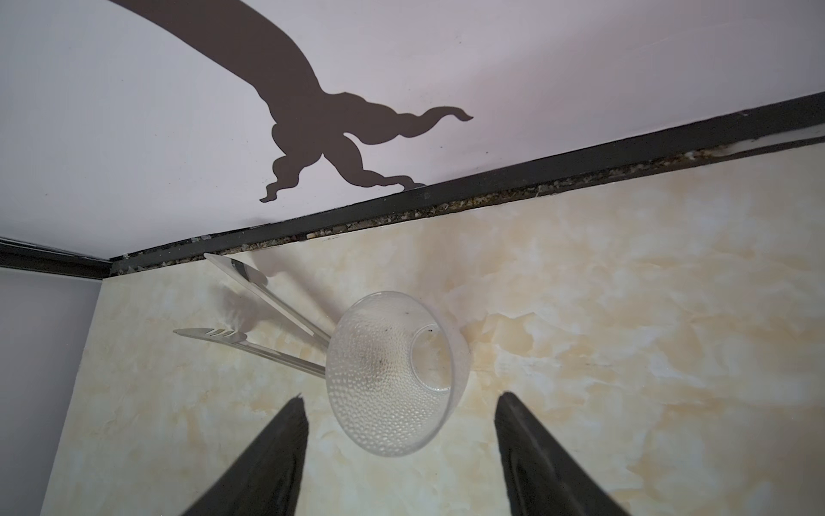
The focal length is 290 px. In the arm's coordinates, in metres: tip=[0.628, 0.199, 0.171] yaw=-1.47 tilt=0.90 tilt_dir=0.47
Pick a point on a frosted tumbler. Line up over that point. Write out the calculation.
Frosted tumbler: at (419, 375)
Spot straight below the gripper: (485, 387)
Offset right in the image ~ -0.054 m
Offset up in the image ~ 0.006 m
Image right, in the arm's axes = (cos(yaw), sin(yaw)) = (cos(-1.47), sin(-1.47)) = (0.101, -0.995)
Image up, in the arm's axes = (-sin(yaw), cos(yaw)) = (0.995, 0.101)
Move = offset right * image right + offset up * image up = -0.054 * (0.101, -0.995) + 0.006 * (0.995, 0.101) = (0.001, 0.054) m
Target = tip + move = (0.628, 0.199) + (0.001, 0.054) = (0.629, 0.253) m
Distance to move = sqrt(0.001**2 + 0.054**2) = 0.054 m
Lined up before moving (within 0.02 m)? 0.054 >= 0.02, so no
